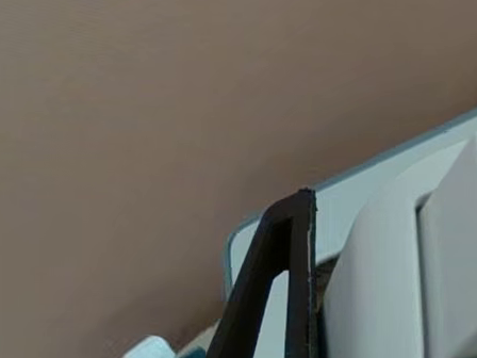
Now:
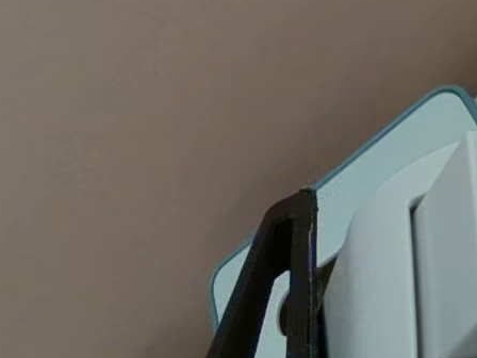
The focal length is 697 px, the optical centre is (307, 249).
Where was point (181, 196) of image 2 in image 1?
[213, 148]
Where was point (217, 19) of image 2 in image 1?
out of view
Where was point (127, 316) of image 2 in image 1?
[125, 265]
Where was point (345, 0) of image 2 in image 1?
out of view
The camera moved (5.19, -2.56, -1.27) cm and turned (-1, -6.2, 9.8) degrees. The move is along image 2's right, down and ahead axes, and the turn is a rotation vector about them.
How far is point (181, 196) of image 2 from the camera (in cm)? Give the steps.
Match in image 1: (213, 148)
Lens distortion: small
Corrected for the turn = (213, 148) rotated by (1, 6.2, -9.8) degrees = (272, 148)
Shift in x = 272 - 181 = 91 px
Pixels from centre = 272 - 307 = -35 px
Depth = (focal length · move right - pixels from centre · move ahead) / shift = (697 · 5.19 - (-35) · (-1.27)) / 91 = (3617.43 - 44.45) / 91 = 3572.98 / 91 = 39.3 cm
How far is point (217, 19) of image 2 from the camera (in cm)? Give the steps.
Match in image 1: out of view, so can't triangulate
Estimated depth ≈ 33.4 cm
